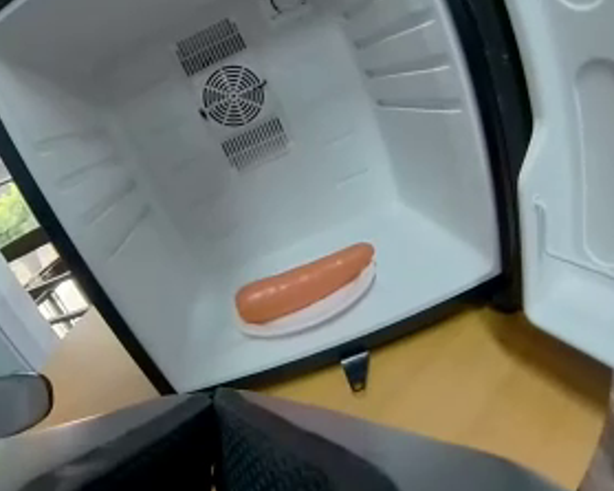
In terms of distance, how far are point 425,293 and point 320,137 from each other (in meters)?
0.252

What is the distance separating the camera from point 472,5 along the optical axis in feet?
0.652

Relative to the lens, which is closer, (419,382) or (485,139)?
(485,139)

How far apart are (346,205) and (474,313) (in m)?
0.234

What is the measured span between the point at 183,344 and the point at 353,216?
310mm

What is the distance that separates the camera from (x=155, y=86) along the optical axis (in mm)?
384

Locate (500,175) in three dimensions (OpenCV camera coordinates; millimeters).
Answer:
(176, -60, 291)

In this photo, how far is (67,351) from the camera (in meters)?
0.579

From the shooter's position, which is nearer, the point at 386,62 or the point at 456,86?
the point at 456,86

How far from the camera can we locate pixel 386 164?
49.1 cm

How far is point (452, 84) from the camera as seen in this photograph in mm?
275

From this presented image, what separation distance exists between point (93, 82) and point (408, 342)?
51.3 cm

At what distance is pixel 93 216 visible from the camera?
0.278 meters

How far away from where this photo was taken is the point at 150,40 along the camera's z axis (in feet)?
1.179

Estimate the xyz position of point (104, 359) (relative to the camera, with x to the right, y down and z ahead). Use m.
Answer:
(-0.359, 0.218, 0.516)

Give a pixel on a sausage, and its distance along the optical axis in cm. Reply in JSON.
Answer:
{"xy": [307, 285], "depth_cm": 38.3}

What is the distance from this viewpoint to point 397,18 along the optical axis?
0.948ft

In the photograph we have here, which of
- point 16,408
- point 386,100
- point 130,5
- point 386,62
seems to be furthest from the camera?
point 386,100
